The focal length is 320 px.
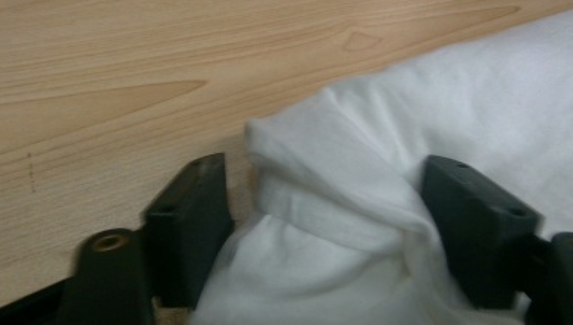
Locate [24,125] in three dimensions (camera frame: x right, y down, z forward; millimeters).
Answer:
(-91, -13, 113)

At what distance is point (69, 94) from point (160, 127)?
0.119 ft

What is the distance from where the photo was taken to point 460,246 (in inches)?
3.19

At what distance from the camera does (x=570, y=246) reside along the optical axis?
2.45 inches

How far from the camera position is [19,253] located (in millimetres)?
95

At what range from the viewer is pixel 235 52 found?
138mm

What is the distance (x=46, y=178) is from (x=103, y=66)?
0.048 meters

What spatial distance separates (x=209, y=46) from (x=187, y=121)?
3.8 cm

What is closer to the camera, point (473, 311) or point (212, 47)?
point (473, 311)

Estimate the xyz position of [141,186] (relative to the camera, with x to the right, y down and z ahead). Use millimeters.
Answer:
(-48, 8, 107)

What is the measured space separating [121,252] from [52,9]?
12.7cm

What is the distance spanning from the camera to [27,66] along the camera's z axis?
0.123 m

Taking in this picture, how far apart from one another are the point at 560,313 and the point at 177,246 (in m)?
0.077

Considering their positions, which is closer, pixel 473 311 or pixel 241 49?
pixel 473 311

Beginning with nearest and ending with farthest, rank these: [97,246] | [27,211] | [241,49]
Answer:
[97,246] < [27,211] < [241,49]

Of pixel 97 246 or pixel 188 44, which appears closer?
pixel 97 246

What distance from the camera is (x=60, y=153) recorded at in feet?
0.359

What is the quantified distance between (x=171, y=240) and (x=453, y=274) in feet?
0.237

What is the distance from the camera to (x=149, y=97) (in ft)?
0.402

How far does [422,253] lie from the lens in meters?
0.085

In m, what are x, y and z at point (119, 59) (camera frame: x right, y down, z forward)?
(-0.066, -0.041, 0.129)

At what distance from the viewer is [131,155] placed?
0.366ft

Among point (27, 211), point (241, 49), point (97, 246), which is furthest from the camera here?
point (241, 49)
